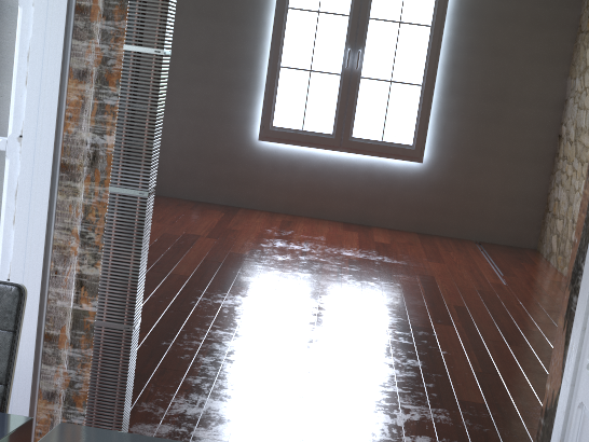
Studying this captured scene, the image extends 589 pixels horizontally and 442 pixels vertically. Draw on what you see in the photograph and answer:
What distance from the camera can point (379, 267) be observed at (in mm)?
7431

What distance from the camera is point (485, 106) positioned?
909cm

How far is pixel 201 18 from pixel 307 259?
298 centimetres

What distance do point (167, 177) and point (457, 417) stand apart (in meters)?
5.51

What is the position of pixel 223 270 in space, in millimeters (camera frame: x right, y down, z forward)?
(-494, 342, 6641)

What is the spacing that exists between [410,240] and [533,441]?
15.2 feet

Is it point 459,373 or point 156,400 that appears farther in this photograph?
point 459,373

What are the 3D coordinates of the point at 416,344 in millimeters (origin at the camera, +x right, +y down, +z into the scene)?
(698, 706, 5489)

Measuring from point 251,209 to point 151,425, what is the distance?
5.58 meters

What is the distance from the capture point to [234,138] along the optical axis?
365 inches

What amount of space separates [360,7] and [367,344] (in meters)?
4.45

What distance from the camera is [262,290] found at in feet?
20.4

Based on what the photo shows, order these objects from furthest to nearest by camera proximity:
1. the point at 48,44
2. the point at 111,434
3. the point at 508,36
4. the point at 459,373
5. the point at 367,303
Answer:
the point at 508,36
the point at 367,303
the point at 459,373
the point at 48,44
the point at 111,434

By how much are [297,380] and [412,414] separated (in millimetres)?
586

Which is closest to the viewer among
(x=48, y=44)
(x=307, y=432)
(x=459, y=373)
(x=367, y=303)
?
(x=48, y=44)

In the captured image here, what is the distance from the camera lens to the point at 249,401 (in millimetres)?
4229

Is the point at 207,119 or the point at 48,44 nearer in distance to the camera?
the point at 48,44

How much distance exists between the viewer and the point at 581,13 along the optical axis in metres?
8.85

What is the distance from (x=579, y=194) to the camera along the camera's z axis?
8000 millimetres

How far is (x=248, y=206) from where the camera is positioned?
9371 mm

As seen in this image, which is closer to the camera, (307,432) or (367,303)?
(307,432)

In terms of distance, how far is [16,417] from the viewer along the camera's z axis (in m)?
2.10

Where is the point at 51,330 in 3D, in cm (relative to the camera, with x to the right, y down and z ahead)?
(-72, 32, 279)
